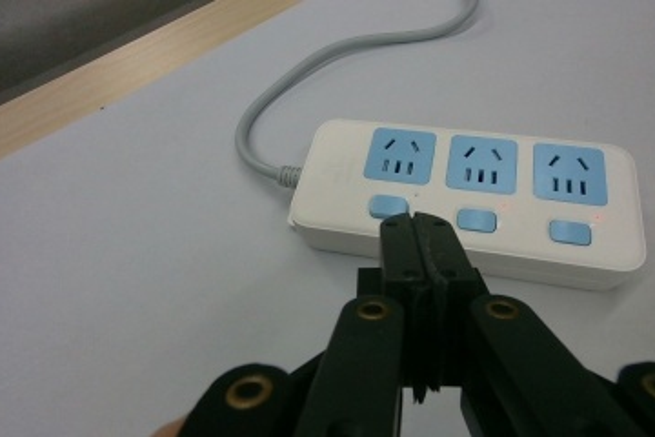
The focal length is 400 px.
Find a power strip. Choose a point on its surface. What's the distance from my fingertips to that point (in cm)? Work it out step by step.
Where the fingertips would meet: pixel (413, 245), depth ~ 11.4 cm
Power strip: pixel (537, 197), depth ~ 18.9 cm
Ahead = object depth - fingertip depth = 18.9 - 11.4 = 7.5 cm
Right of the fingertips ~ 6.6 cm
Down from the fingertips ~ -1.8 cm
Total distance = sqrt(ahead**2 + right**2 + down**2) = sqrt(7.5**2 + 6.6**2 + (-1.8)**2) = 10.2 cm
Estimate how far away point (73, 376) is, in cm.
19.5
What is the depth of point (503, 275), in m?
0.200
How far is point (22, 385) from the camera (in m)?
0.195
